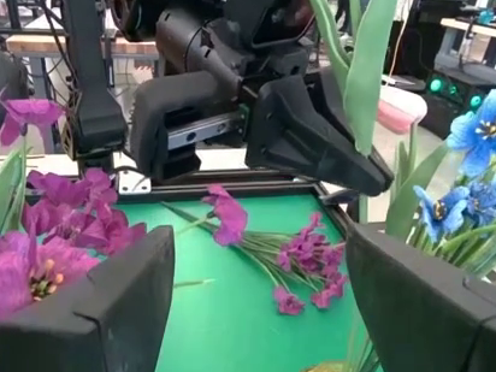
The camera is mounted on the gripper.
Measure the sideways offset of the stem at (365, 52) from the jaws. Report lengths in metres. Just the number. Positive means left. -0.06
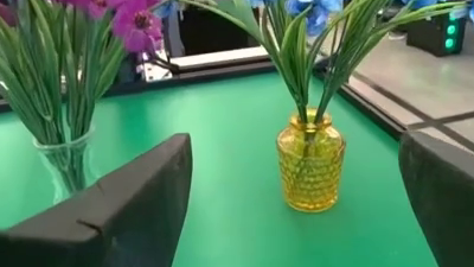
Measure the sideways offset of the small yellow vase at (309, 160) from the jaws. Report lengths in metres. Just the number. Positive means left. -0.04
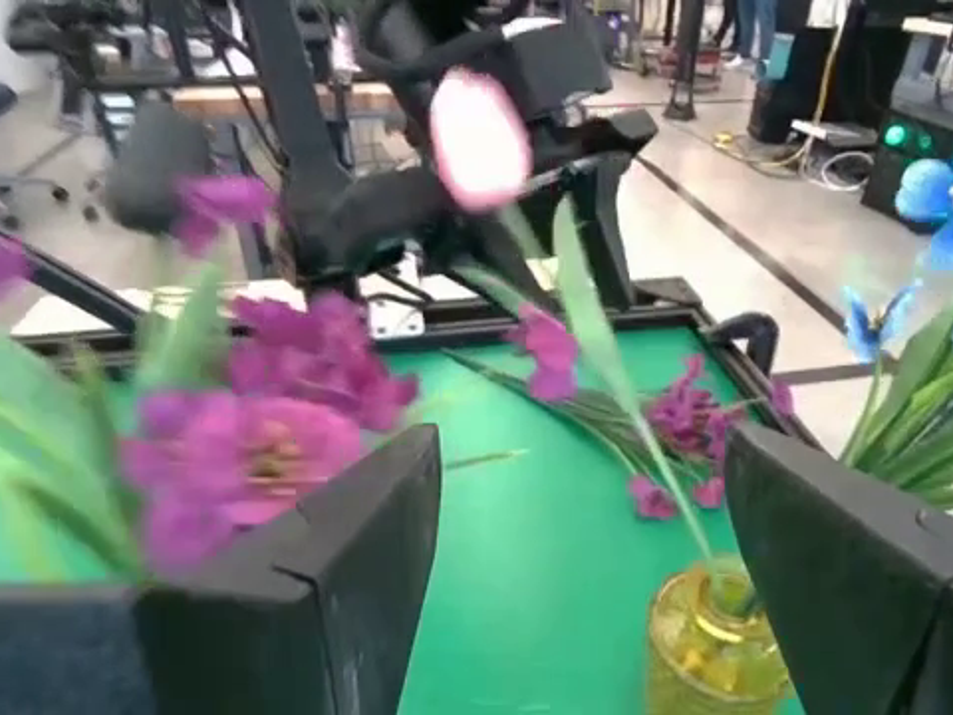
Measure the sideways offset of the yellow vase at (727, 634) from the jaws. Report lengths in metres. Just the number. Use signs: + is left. -0.08
